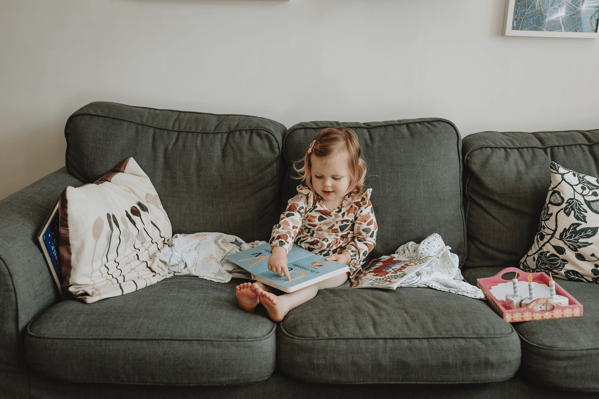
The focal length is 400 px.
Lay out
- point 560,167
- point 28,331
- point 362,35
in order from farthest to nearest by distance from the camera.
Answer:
point 362,35 > point 560,167 > point 28,331

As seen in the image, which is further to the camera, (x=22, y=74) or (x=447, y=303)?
(x=22, y=74)

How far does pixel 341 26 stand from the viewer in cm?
177

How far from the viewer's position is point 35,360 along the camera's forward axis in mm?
1069

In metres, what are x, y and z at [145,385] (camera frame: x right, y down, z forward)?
(-0.42, 0.51, 1.09)

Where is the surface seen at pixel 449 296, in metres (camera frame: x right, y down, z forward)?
(0.47, 0.31, 1.26)

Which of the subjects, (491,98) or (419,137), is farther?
(491,98)

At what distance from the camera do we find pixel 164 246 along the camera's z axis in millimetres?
1507

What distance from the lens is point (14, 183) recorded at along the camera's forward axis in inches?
77.4

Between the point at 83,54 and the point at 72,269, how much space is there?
1.11 m

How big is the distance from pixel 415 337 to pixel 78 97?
5.79 feet

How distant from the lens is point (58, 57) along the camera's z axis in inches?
71.6

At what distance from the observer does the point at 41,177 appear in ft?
6.42

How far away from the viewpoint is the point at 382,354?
1.06 m

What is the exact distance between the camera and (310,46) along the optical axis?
5.89 feet

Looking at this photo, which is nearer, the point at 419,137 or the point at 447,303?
the point at 447,303

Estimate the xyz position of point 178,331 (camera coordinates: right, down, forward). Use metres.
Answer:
(-0.32, 0.35, 1.07)

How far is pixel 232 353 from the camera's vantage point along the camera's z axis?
1.06 meters

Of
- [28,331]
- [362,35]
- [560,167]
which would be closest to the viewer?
[28,331]

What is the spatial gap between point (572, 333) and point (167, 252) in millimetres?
1277

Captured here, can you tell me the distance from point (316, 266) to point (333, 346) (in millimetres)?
307

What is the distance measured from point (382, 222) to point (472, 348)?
1.90 feet

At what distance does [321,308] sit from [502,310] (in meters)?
0.53
